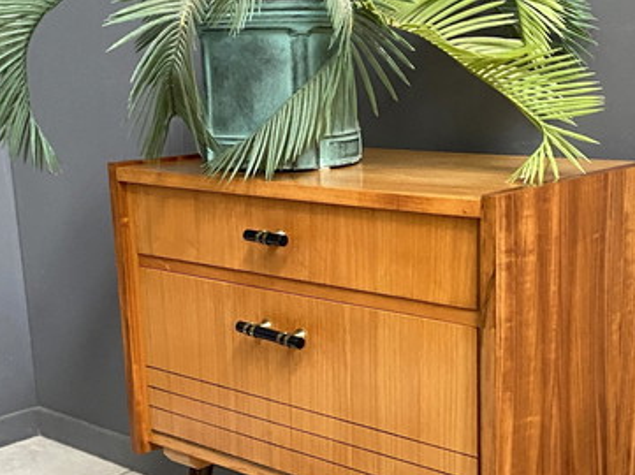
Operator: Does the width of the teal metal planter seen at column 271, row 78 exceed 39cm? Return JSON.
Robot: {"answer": false}
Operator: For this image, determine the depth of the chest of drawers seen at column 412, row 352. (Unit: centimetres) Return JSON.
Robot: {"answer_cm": 174.0}
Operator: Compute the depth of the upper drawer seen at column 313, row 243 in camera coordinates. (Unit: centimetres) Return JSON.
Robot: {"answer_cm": 180.1}
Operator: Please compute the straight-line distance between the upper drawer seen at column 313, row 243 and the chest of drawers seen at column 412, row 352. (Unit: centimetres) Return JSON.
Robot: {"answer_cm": 16.9}
